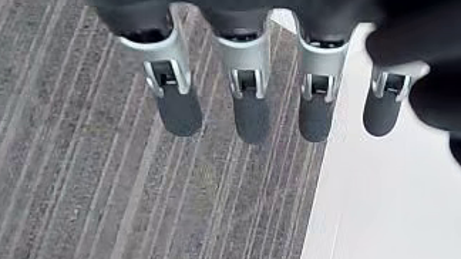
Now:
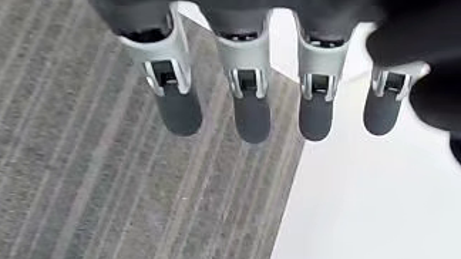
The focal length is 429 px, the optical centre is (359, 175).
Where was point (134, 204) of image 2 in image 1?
[192, 164]
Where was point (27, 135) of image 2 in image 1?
[98, 100]
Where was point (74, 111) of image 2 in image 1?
[136, 79]
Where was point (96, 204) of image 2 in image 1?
[159, 163]
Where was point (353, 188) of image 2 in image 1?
[388, 142]
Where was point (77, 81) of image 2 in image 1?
hidden
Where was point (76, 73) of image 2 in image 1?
hidden
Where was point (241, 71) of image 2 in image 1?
on the gripper
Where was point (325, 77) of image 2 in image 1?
on the gripper
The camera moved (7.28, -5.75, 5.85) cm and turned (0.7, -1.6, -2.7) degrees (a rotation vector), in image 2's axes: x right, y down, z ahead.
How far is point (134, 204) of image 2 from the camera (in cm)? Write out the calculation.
In image 1: (192, 164)
Lens distortion: small
Without the rotation = (192, 164) rotated by (-0.7, 1.6, 2.7) degrees = (206, 162)
Shift in x = 206 − 134 = 72 px
Pixels from centre = 206 − 359 = -153 px
Depth = (focal length × move right − pixels from centre × move ahead) / shift = (429 × 7.28 − (-153) × 5.85) / 72 = (3123.12 − (-895.05)) / 72 = 4018.17 / 72 = 55.8 cm
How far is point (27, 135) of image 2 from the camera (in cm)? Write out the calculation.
In image 1: (98, 100)
Lens distortion: small
Without the rotation = (98, 100) rotated by (-0.7, 1.6, 2.7) degrees = (118, 95)
Shift in x = 118 − 27 = 91 px
Pixels from centre = 118 − 359 = -241 px
Depth = (focal length × move right − pixels from centre × move ahead) / shift = (429 × 7.28 − (-241) × 5.85) / 91 = (3123.12 − (-1409.85)) / 91 = 4532.97 / 91 = 49.8 cm
